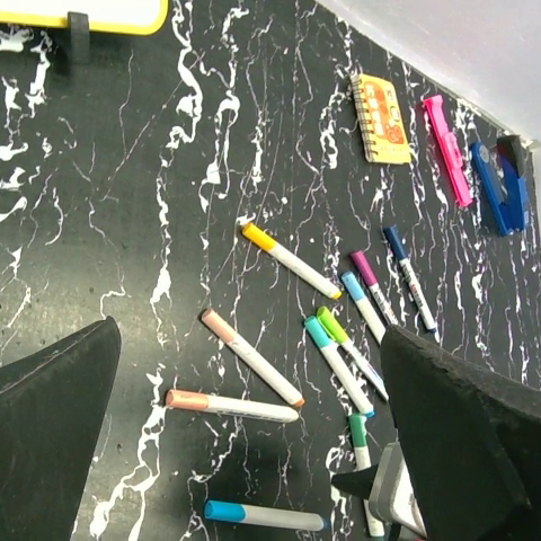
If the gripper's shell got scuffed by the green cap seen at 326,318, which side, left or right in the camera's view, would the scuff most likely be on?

Right.

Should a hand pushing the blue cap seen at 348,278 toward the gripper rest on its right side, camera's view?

Yes.

